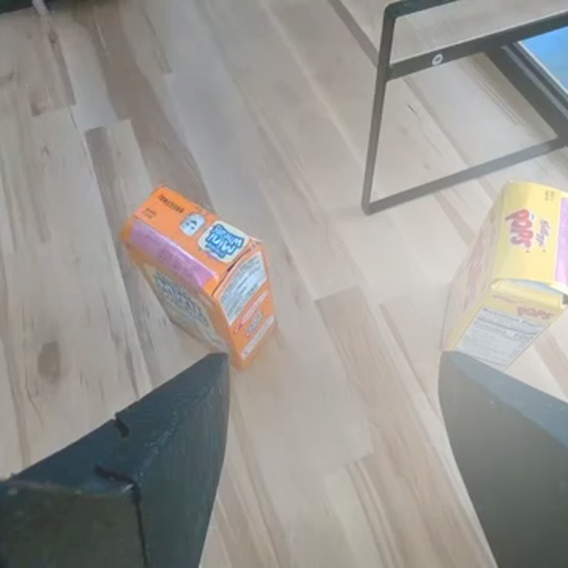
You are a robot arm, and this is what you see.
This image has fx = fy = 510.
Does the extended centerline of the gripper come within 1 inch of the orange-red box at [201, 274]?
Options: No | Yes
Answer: No
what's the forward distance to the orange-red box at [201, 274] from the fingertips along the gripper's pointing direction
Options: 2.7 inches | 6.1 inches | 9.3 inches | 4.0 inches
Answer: 6.1 inches
